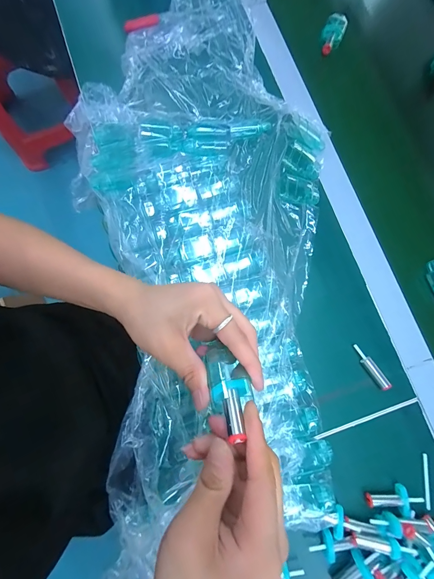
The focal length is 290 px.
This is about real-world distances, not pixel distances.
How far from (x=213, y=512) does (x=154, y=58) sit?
55.2 centimetres

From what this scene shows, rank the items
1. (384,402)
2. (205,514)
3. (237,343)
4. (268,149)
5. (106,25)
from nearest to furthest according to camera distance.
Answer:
(205,514)
(237,343)
(384,402)
(268,149)
(106,25)

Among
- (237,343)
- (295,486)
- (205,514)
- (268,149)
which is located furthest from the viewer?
(268,149)

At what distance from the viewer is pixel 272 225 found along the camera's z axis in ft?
1.274

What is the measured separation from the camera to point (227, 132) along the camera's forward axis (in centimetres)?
41.7

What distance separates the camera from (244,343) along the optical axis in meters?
0.234

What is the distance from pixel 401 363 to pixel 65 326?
1.549 feet

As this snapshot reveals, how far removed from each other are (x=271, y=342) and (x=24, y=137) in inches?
47.04

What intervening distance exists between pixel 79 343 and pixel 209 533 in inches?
13.10

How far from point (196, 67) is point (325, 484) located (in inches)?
23.38

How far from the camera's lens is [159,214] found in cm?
40.1

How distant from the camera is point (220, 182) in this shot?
39.9 cm

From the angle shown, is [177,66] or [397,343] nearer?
[397,343]

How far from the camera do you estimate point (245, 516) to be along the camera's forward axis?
0.574 ft

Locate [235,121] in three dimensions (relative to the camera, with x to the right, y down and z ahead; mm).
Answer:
(27, -248, 424)

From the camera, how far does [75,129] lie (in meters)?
0.414

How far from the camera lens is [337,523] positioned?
1.042ft

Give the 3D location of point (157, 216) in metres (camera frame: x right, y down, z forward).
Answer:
(-0.083, -0.103, 0.400)

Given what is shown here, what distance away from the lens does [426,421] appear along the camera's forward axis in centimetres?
36.4

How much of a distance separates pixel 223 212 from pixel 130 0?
0.645 m

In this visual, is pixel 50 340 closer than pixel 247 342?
No

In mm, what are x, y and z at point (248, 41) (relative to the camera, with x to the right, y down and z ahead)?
(46, -366, 424)

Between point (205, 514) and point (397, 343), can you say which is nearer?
point (205, 514)
